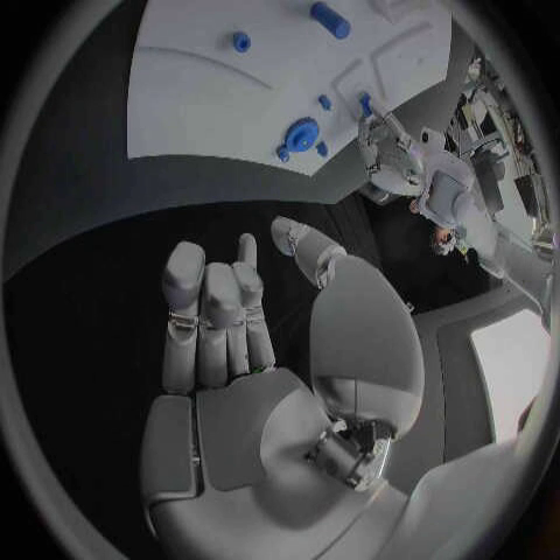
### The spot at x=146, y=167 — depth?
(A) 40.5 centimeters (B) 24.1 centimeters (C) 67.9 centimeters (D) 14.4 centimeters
D

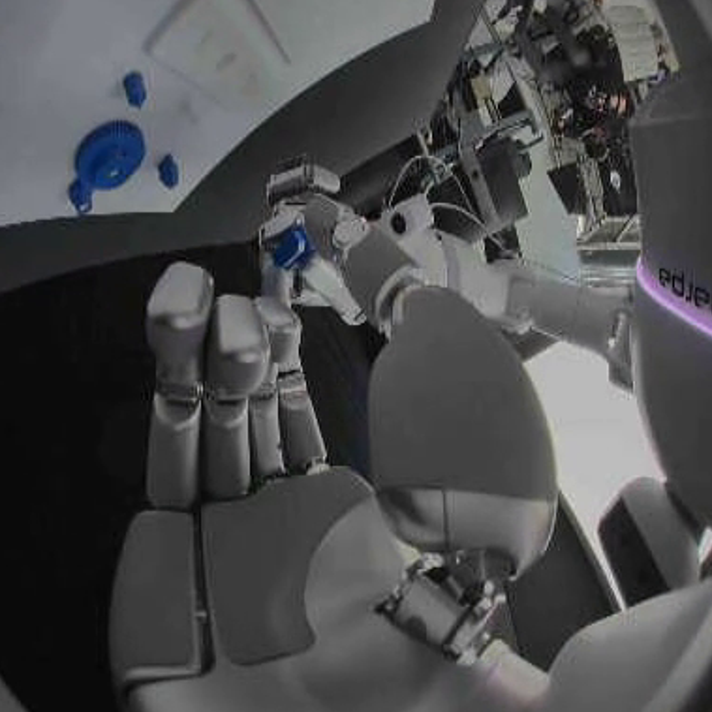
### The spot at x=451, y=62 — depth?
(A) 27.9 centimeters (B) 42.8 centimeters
A

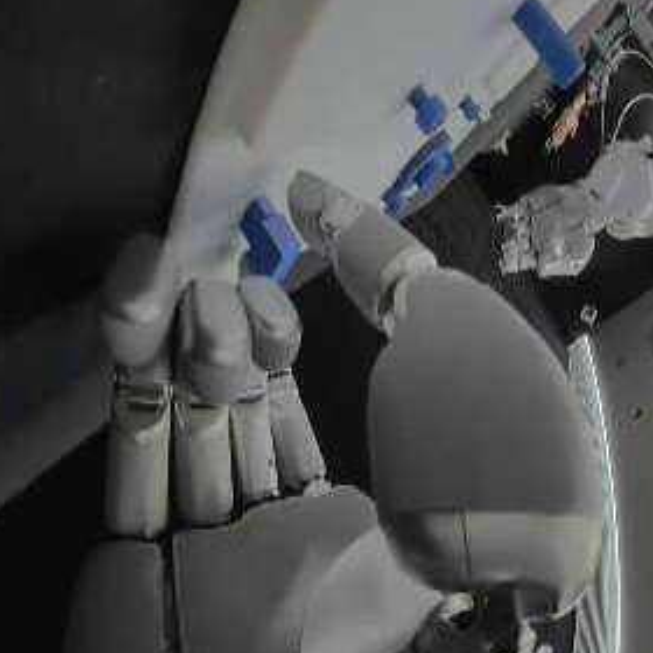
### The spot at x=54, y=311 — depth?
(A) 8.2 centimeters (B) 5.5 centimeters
A

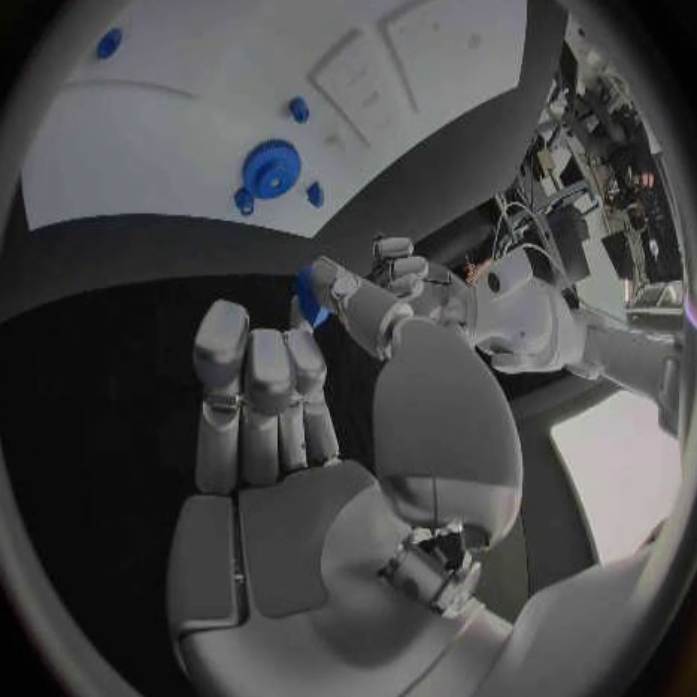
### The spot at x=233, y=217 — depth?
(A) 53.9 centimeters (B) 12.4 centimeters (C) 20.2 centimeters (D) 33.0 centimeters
C

